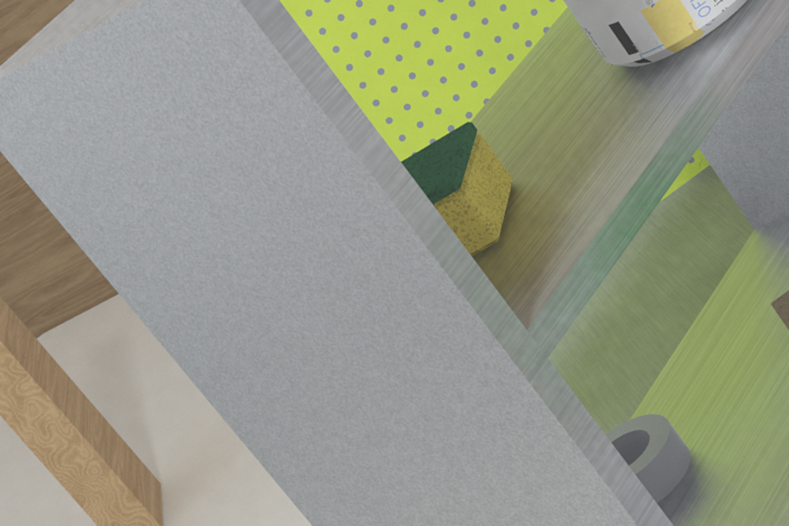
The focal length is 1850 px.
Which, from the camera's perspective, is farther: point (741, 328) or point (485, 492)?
point (741, 328)

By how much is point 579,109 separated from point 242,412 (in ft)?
0.681

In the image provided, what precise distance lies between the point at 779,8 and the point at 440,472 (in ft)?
0.837

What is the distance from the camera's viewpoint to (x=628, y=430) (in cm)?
92.3

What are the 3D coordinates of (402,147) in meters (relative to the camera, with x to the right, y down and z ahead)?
(0.005, -0.074, 1.194)

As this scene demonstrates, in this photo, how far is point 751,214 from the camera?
1.062m

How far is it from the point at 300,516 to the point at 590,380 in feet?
6.390

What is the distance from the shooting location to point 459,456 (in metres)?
0.732

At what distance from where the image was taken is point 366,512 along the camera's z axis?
2.624 feet

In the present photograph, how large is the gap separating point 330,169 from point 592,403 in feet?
1.412

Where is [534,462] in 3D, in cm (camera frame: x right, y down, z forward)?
(5.3, 7.6, 70.7)

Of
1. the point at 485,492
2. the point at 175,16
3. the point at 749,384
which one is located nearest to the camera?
the point at 175,16

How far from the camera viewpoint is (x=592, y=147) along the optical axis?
796mm

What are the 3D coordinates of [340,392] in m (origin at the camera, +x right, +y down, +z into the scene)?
(-0.022, 0.052, 0.748)

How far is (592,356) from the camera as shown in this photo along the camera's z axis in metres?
1.101

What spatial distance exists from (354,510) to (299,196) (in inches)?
7.25

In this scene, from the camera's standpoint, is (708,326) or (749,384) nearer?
(749,384)

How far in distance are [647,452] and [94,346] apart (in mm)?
3836

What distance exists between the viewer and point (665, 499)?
2.908 feet

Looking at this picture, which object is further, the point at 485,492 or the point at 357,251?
the point at 485,492

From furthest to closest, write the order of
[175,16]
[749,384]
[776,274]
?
1. [776,274]
2. [749,384]
3. [175,16]

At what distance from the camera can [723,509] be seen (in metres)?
0.847

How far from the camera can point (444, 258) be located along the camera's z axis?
660 mm
